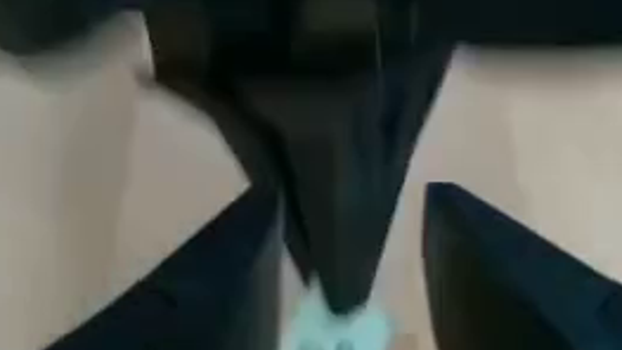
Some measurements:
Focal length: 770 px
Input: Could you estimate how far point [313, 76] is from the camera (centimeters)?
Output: roughly 15.9 cm
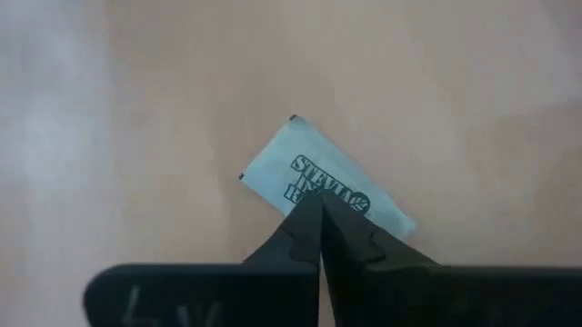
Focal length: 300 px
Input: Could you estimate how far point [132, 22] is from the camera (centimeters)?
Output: roughly 12.8 cm
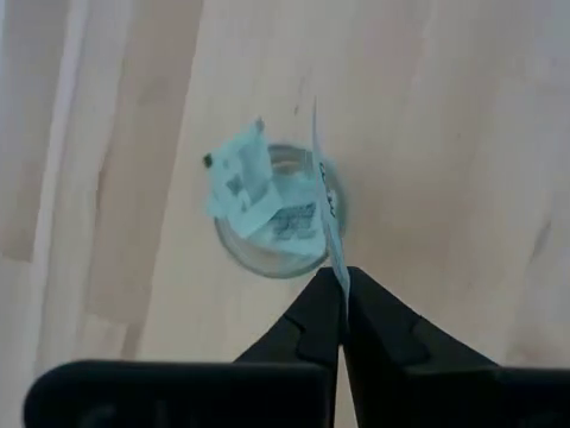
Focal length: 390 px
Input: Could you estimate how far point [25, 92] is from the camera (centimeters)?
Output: roughly 27.7 cm
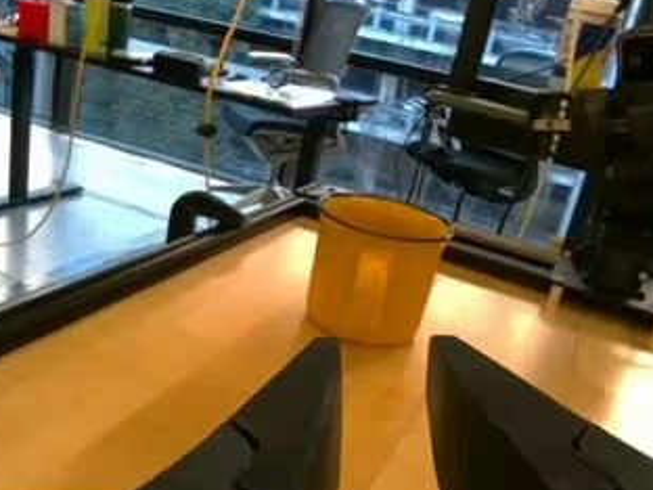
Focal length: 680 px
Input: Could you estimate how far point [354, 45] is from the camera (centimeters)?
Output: roughly 340.9 cm
